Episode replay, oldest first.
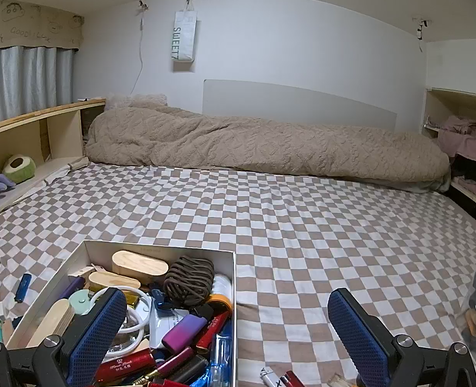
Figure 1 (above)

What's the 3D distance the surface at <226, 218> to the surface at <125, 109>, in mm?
820 millimeters

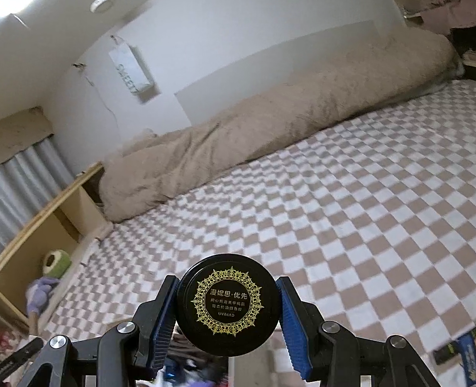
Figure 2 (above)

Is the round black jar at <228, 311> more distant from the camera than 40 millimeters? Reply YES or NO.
YES

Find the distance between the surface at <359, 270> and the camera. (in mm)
333 millimeters

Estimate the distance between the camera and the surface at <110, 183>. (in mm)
1078 millimeters

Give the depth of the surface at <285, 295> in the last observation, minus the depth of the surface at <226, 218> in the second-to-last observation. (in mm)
-567 millimeters

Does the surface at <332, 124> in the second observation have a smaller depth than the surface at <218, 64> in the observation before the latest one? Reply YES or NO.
YES

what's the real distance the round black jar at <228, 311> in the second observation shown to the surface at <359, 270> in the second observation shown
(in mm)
324 millimeters

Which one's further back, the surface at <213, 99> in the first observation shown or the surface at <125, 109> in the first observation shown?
the surface at <213, 99> in the first observation shown

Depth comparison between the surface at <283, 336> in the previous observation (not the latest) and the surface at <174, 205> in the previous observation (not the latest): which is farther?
the surface at <174, 205> in the previous observation (not the latest)

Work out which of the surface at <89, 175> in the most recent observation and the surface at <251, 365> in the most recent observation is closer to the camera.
the surface at <251, 365> in the most recent observation

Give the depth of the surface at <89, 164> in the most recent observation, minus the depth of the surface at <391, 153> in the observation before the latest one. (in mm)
352 millimeters

